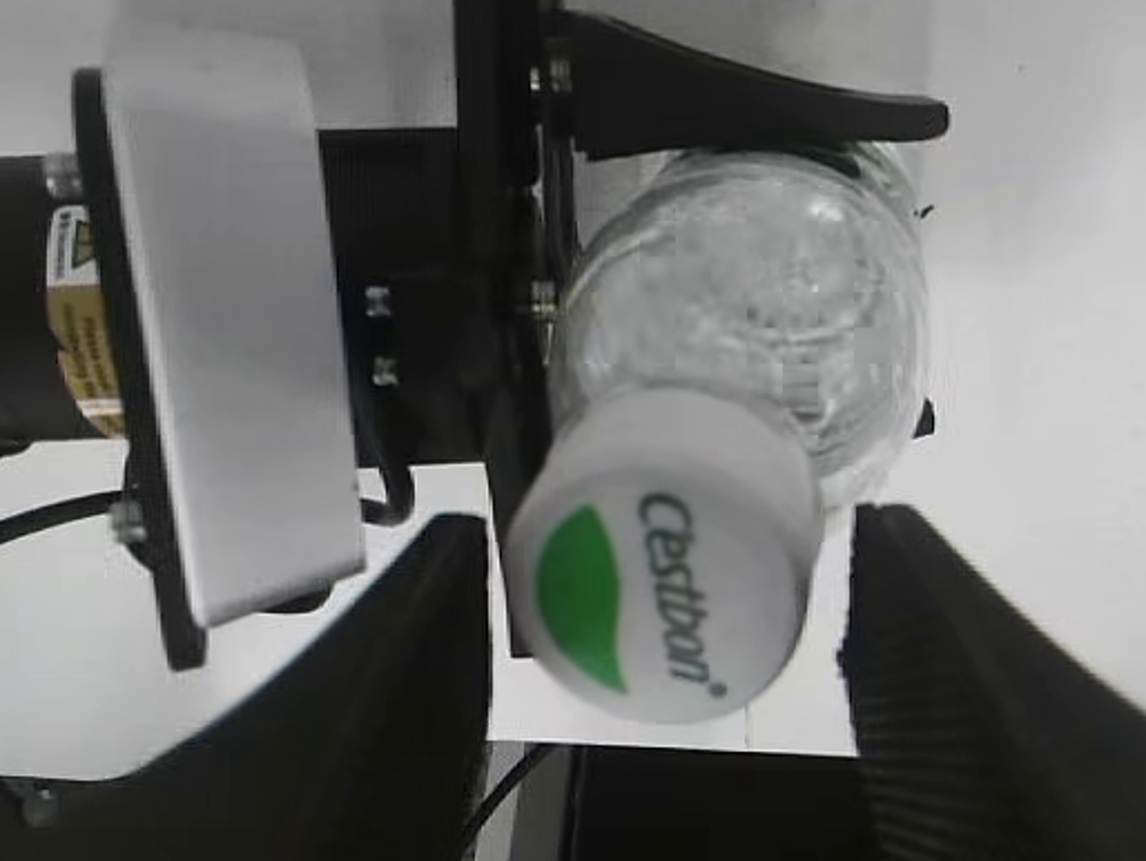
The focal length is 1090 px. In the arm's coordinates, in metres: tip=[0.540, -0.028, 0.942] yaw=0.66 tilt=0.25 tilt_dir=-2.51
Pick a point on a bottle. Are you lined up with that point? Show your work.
Bottle: at (736, 344)
Spot straight below the gripper: (671, 587)
Error right in the image ≈ -0.001 m
Error up in the image ≈ 0.011 m
Image right, in the arm's axes = (cos(yaw), sin(yaw)) = (cos(0.66), sin(0.66)) = (0.790, 0.613)
Image up, in the arm's axes = (-sin(yaw), cos(yaw)) = (-0.613, 0.790)
Move = error right × image right + error up × image up = -0.001 × (0.790, 0.613) + 0.011 × (-0.613, 0.790) = (-0.008, 0.008) m
Target = tip + move = (0.540, -0.028) + (-0.008, 0.008) = (0.532, -0.020) m
Length of the move = √((-0.008)² + 0.008²) = 0.011 m
Lined up (within 0.02 m)? 0.011 < 0.02, so yes
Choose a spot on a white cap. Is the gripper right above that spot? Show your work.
White cap: at (667, 531)
Spot straight below the gripper: (671, 587)
Error right in the image ≈ 0.002 m
Error up in the image ≈ 0.015 m
Image right, in the arm's axes = (cos(yaw), sin(yaw)) = (cos(0.66), sin(0.66)) = (0.790, 0.613)
Image up, in the arm's axes = (-sin(yaw), cos(yaw)) = (-0.613, 0.790)
Move = error right × image right + error up × image up = 0.002 × (0.790, 0.613) + 0.015 × (-0.613, 0.790) = (-0.008, 0.013) m
Target = tip + move = (0.540, -0.028) + (-0.008, 0.013) = (0.532, -0.015) m
Length of the move = √((-0.008)² + 0.013²) = 0.015 m
Lined up (within 0.02 m)? 0.015 < 0.02, so yes
